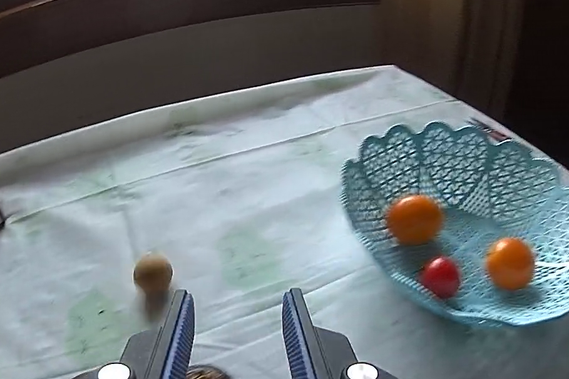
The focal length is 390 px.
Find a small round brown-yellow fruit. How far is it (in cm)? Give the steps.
Location: (153, 271)
Edge pixels: (140, 259), (167, 289)
Apparent size = √((167 - 140)² + (289 - 259)²) = 40 px
True size ≈ 2.9 cm
Distance = focal length · true size / apparent size = 390 · 2.9 / 40 = 28.3 cm
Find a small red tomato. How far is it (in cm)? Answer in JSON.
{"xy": [441, 276], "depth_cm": 22.4}
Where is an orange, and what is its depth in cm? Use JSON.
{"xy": [414, 217], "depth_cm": 26.2}
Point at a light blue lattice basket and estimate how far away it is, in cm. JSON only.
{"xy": [493, 192], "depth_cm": 29.5}
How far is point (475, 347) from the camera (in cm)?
20.3
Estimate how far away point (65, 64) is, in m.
0.634
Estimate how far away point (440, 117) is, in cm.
44.0
